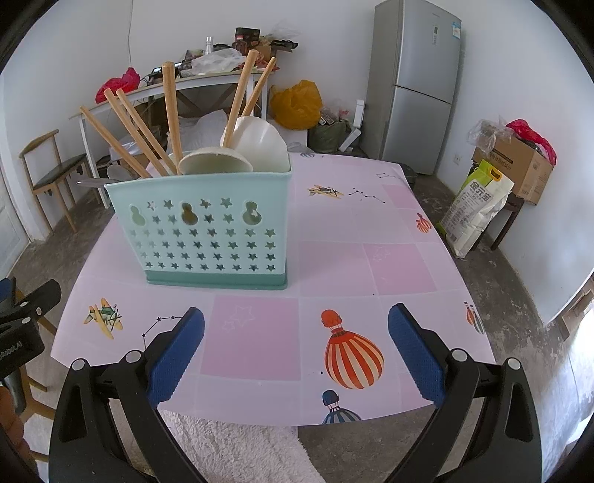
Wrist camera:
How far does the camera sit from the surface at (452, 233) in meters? 1.041
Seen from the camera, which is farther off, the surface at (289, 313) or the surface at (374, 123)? surface at (374, 123)
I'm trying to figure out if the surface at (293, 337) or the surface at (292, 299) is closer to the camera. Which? surface at (293, 337)
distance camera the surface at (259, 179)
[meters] 0.171
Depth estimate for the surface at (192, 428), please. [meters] 0.137
